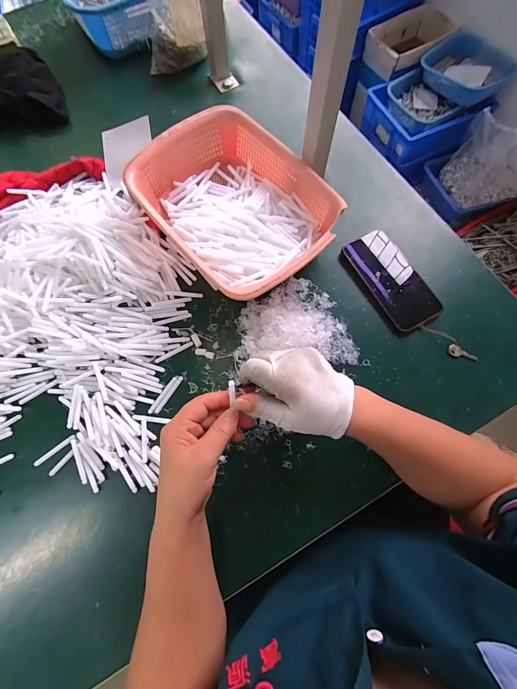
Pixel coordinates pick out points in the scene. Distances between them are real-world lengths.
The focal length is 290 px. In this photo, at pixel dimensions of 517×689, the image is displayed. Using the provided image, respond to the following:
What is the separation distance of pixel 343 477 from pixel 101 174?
0.593 metres

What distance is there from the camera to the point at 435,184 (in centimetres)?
107.8

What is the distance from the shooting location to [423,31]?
110.7 centimetres

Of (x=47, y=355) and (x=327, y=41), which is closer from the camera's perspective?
(x=327, y=41)

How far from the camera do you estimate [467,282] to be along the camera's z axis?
44.3 centimetres

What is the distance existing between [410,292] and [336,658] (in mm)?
397

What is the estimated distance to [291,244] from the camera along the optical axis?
0.431 metres

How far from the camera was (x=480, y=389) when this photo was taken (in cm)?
39.9

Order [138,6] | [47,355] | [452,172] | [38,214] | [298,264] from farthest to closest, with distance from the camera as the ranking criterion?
[452,172] > [138,6] > [38,214] > [47,355] > [298,264]

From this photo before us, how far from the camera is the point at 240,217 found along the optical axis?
17.47 inches

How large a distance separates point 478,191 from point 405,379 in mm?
1056

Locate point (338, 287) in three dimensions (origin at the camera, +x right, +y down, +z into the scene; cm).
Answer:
(12.1, -8.6, 44.4)

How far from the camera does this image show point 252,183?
1.567 feet

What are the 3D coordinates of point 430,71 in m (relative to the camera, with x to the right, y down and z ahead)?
(0.597, -0.948, 1.023)

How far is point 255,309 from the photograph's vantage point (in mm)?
429

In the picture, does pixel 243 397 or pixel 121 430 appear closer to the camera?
pixel 243 397

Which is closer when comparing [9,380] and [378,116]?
[9,380]

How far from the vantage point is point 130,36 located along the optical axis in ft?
1.889

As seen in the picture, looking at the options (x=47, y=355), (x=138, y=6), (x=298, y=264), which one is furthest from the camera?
(x=138, y=6)

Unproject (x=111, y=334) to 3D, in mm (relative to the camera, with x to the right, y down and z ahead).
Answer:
(-216, -15, 432)

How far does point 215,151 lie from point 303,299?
0.299 metres

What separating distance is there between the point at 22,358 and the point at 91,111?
523 millimetres

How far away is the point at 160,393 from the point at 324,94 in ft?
1.399
